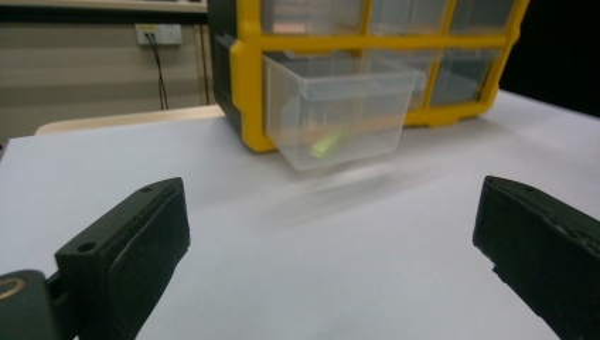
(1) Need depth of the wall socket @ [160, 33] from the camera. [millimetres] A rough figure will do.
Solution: 1263
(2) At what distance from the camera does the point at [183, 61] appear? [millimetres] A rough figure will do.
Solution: 1350
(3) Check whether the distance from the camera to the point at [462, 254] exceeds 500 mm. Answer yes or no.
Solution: No
